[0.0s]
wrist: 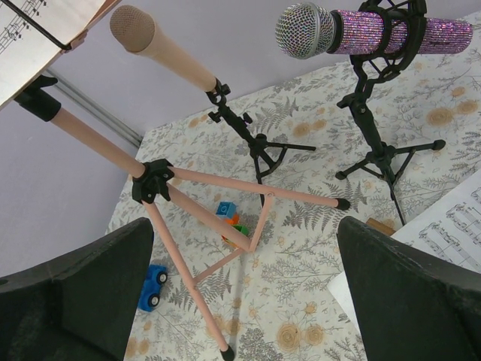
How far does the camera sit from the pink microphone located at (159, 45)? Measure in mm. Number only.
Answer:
387
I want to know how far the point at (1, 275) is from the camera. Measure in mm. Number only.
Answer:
754
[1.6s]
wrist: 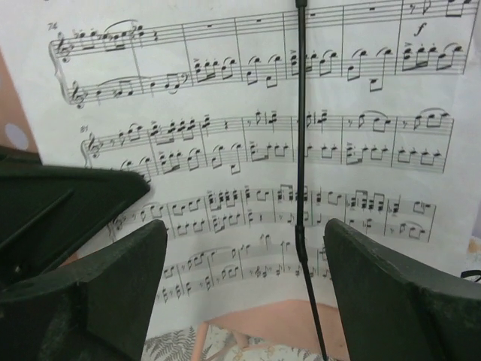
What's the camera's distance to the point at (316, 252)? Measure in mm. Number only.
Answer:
193
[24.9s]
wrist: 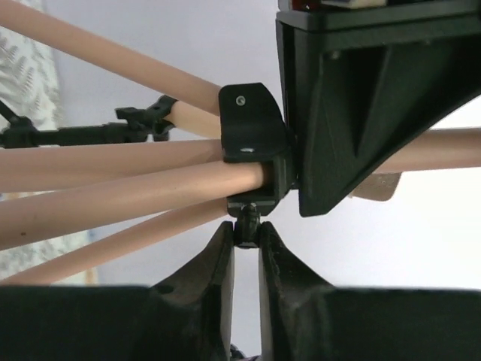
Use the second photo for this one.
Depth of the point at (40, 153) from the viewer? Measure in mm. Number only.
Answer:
164
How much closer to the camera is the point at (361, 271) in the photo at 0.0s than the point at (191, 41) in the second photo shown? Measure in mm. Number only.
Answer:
33
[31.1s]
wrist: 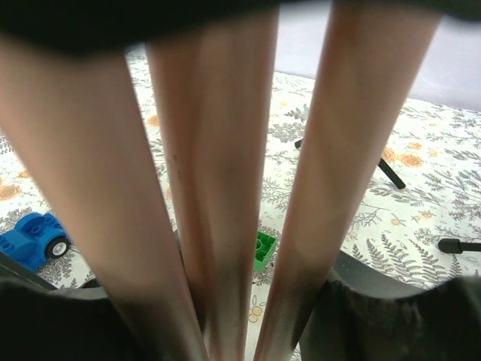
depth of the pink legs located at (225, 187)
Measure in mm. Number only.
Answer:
59
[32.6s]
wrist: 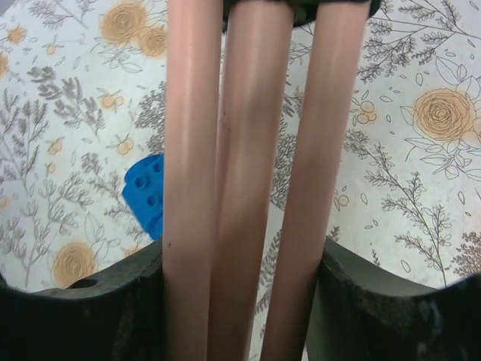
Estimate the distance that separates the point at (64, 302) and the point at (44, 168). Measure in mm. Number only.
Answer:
288
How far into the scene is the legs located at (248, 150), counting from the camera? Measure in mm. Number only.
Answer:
84
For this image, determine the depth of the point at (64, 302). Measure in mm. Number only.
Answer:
43
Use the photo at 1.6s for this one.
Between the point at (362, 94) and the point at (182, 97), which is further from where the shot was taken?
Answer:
point at (182, 97)
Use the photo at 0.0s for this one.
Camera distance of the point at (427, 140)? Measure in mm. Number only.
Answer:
527
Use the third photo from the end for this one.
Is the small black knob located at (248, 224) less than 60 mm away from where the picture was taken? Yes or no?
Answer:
no
